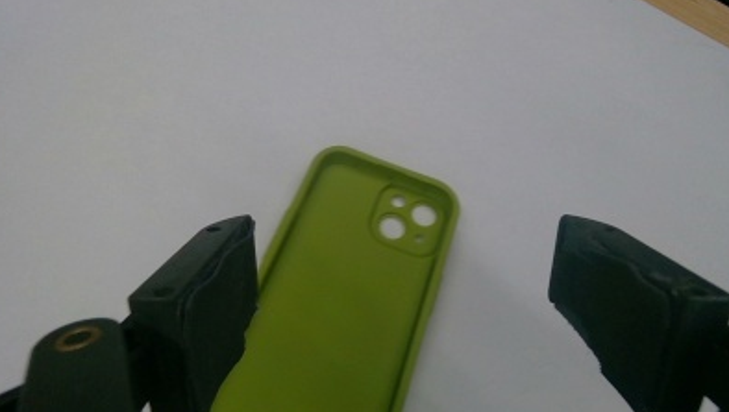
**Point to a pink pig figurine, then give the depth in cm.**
pink pig figurine not visible

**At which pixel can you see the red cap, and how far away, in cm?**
not in this picture

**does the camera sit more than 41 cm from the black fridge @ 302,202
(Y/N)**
not in view

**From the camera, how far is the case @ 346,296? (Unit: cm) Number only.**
17.8

